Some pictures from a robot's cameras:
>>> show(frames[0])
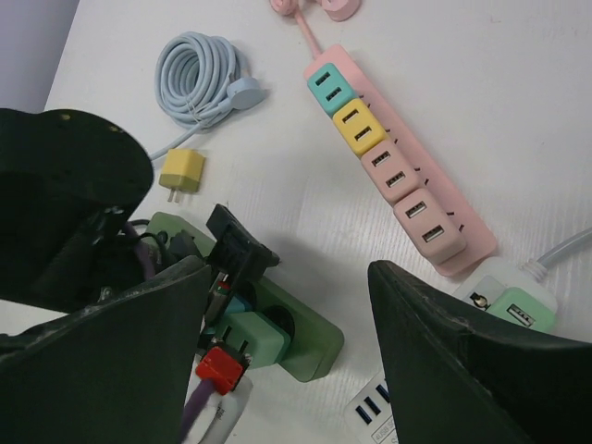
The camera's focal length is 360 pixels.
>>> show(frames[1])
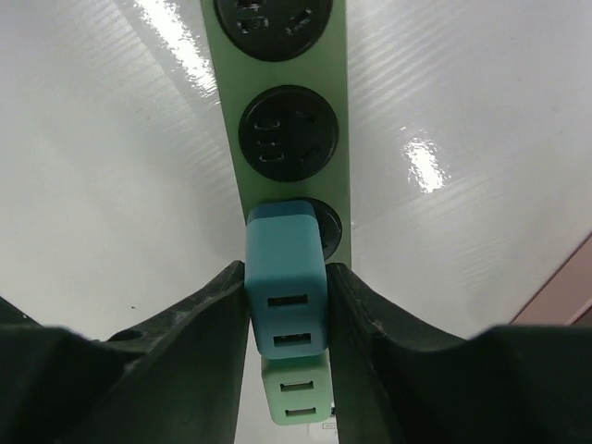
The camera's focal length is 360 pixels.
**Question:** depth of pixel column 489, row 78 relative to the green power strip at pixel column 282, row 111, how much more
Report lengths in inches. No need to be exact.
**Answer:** 1 inch

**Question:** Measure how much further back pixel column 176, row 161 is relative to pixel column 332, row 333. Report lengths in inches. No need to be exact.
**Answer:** 2 inches

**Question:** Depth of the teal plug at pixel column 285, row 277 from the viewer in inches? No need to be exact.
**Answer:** 5 inches

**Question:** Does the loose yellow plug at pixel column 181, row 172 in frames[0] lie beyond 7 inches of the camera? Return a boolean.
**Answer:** true

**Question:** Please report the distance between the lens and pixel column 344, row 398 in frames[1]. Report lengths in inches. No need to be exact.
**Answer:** 4 inches

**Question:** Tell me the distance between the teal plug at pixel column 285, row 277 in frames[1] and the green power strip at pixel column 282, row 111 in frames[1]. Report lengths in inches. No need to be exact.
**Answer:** 2 inches

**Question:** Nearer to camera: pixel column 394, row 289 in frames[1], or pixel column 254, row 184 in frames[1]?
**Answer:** pixel column 254, row 184 in frames[1]

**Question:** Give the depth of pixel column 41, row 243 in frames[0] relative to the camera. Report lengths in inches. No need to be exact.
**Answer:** 7 inches

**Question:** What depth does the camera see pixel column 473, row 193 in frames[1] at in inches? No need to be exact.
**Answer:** 7 inches

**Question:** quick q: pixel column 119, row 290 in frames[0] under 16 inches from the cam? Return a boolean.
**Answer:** true

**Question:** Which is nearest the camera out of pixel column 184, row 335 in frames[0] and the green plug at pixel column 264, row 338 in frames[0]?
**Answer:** pixel column 184, row 335 in frames[0]

